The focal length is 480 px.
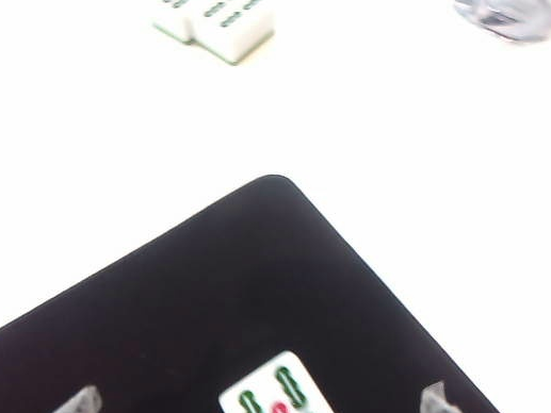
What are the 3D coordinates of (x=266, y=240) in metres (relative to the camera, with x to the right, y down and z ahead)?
(-0.004, 0.017, 0.239)

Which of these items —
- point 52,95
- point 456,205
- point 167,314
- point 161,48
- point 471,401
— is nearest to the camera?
point 471,401

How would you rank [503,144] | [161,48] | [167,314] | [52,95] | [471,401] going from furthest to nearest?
[161,48]
[52,95]
[503,144]
[167,314]
[471,401]

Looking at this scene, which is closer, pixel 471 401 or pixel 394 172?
pixel 471 401

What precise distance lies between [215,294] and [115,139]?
4.39 inches

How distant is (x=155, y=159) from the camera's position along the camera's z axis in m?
0.269

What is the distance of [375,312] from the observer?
21.8cm

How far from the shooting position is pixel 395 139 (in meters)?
0.275

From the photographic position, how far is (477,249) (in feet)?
0.778

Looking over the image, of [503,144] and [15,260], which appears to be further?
[503,144]

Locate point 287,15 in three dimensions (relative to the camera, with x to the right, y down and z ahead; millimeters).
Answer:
(8, -128, 331)

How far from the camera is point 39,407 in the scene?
19.8cm

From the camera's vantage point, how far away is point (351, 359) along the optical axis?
20.7cm

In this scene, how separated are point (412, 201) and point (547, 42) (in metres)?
0.164

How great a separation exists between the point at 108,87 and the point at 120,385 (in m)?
0.176

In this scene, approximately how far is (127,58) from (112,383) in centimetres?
19.8

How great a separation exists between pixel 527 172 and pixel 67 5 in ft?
1.010

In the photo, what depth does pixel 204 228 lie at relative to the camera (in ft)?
0.795

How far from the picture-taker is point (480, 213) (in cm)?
24.8

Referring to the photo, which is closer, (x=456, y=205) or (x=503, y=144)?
(x=456, y=205)

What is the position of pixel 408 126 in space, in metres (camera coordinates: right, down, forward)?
(0.078, -0.047, 0.280)

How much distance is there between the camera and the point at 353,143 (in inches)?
10.78

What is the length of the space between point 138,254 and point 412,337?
0.134m
